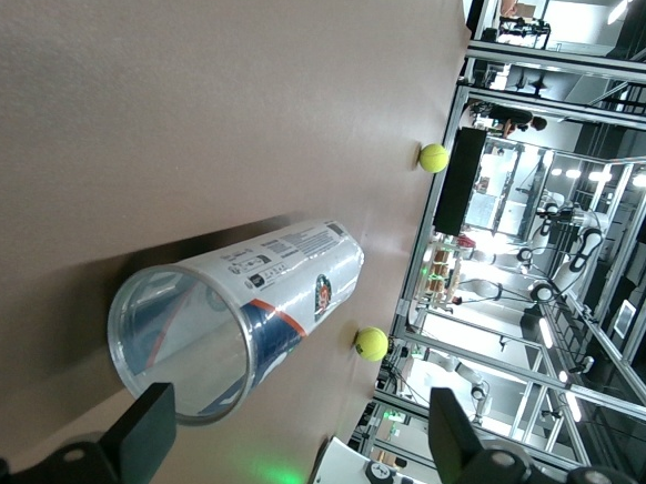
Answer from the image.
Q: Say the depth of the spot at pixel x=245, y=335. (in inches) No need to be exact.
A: From the viewpoint of this photo, the spot at pixel x=245, y=335 is 7 in away.
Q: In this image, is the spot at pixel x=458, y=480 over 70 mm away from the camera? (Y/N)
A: Y.
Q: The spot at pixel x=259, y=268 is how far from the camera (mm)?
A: The spot at pixel x=259, y=268 is at a depth of 223 mm.
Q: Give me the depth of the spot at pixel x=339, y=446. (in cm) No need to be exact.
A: From the lens, the spot at pixel x=339, y=446 is about 85 cm away.
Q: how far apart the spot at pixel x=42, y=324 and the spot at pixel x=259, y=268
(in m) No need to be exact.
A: The straight-line distance between the spot at pixel x=42, y=324 and the spot at pixel x=259, y=268 is 0.10 m.
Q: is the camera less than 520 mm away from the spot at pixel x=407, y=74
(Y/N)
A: N.
